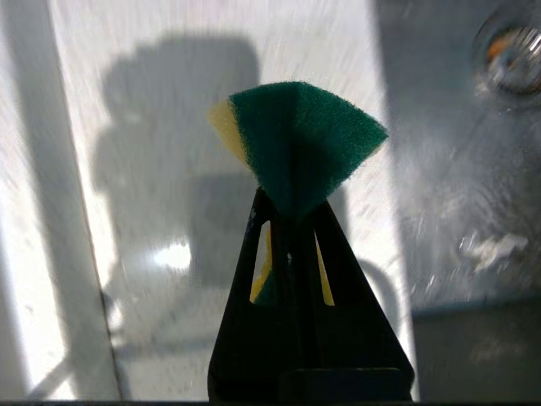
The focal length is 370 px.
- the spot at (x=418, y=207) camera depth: 40.6 centimetres
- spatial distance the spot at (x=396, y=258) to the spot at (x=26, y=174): 17.2 centimetres
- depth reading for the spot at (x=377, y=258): 18.8 centimetres
